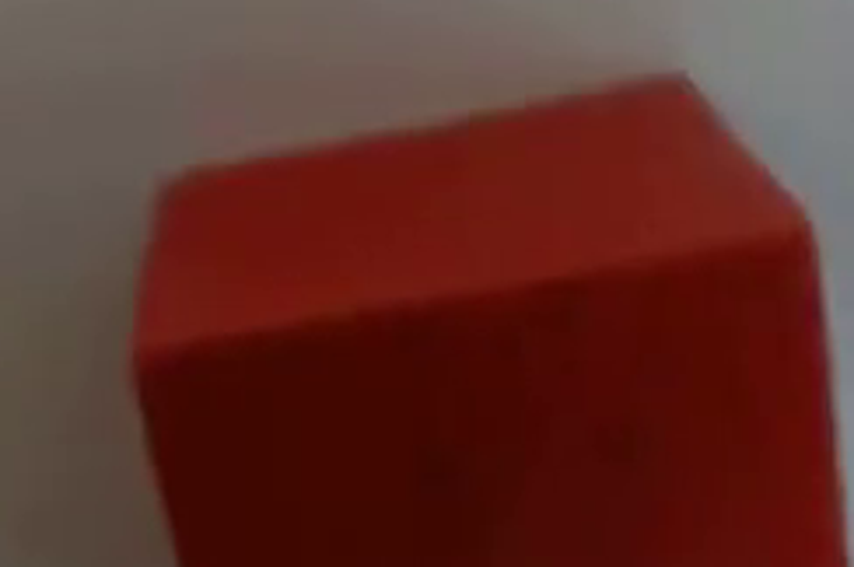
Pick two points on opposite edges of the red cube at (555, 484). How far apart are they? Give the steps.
True size ≈ 4.8 cm
Endpoints: (180, 555), (830, 433)
Apparent size = √((830 − 180)² + (555 − 433)²) = 661 px
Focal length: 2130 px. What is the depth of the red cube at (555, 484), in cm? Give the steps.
Depth = focal length × true size ÷ apparent size = 2130 × 4.8 ÷ 661 = 15.5 cm
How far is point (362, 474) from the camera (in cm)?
15.4
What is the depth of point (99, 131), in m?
0.195
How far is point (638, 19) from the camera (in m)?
0.192
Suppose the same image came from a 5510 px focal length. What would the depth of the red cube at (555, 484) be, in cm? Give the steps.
Depth = focal length × true size ÷ apparent size = 5510 × 4.8 ÷ 661 = 40.0 cm
